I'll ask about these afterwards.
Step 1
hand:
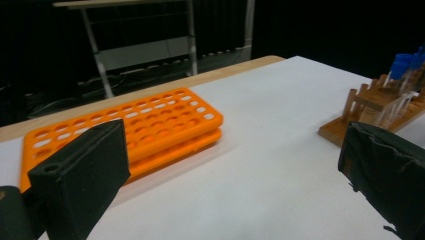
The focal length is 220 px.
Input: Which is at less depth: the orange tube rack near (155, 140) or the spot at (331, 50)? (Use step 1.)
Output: orange tube rack near (155, 140)
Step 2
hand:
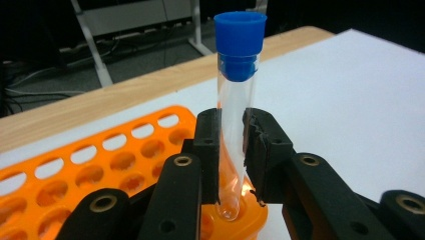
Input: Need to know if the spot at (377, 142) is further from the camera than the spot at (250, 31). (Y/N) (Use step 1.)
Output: N.
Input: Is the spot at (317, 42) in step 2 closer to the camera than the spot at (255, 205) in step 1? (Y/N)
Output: N.
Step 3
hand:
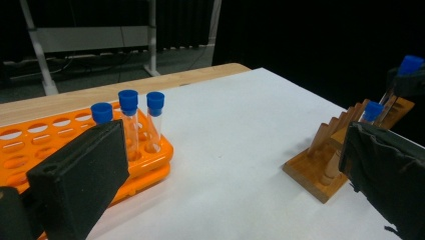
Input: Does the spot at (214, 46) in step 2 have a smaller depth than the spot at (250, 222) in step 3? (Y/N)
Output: N.
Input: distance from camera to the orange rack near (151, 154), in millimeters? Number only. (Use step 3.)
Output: 231
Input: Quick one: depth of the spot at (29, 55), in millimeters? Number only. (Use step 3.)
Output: 1694
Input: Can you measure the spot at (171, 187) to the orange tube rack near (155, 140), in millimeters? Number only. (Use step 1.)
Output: 62
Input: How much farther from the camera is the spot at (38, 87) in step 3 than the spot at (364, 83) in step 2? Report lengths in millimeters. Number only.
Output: 1172
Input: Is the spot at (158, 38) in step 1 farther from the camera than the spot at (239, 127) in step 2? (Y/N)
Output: Y.
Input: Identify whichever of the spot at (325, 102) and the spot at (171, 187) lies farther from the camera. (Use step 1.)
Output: spot at (325, 102)
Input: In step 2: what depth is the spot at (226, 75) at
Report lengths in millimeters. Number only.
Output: 64
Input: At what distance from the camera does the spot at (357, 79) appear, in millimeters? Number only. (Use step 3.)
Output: 843
